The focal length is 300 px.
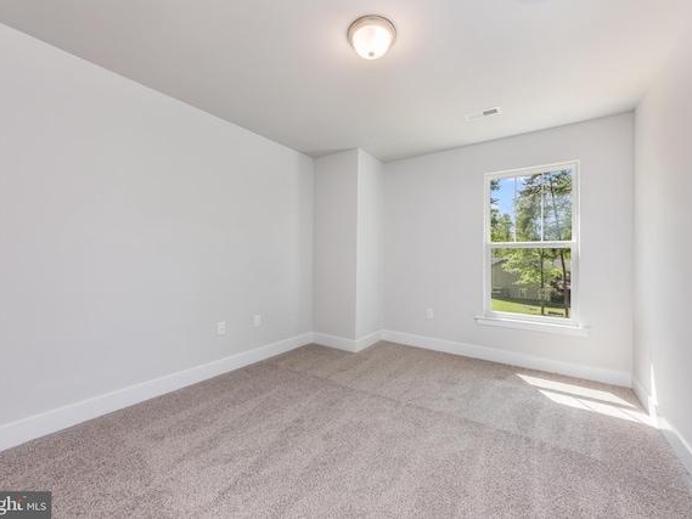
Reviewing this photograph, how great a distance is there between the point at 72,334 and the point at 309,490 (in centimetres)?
190

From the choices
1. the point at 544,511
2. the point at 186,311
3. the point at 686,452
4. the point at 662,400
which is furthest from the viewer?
the point at 186,311

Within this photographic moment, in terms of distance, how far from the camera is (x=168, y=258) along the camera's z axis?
8.72 feet

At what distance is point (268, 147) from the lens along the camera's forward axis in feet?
11.6

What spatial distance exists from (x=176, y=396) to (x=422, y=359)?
2.45 m

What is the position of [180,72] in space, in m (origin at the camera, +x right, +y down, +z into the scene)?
(-1.22, -1.39, 2.30)

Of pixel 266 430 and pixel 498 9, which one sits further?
pixel 266 430

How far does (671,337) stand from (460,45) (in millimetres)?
2303

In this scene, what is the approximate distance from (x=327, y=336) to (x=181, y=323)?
1.77 meters

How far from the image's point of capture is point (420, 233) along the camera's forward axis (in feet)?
12.9

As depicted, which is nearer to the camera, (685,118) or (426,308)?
(685,118)

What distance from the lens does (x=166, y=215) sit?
8.66 ft

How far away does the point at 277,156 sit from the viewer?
12.0 feet

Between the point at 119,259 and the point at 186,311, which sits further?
the point at 186,311

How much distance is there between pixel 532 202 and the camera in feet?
10.7

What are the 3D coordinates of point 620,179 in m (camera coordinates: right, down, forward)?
(2.56, -0.75, 2.72)

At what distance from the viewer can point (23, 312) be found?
1948mm

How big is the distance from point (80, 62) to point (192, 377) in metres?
2.56

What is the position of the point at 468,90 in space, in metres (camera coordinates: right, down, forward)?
(0.99, -1.35, 2.39)

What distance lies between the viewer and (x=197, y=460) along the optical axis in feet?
5.75

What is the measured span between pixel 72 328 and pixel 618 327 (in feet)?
14.6

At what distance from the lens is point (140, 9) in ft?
5.63

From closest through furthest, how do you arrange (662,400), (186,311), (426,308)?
(662,400)
(186,311)
(426,308)
